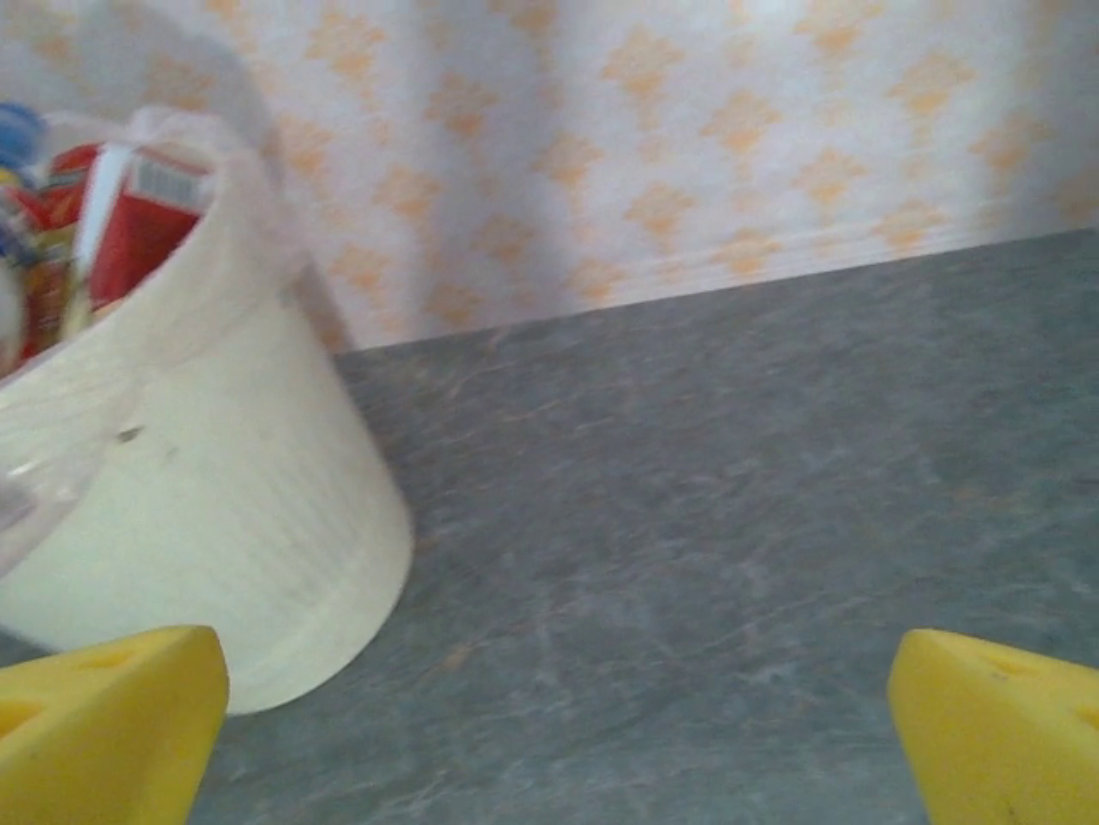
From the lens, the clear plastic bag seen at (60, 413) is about 266 mm away.
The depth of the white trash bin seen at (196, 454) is 321 mm.
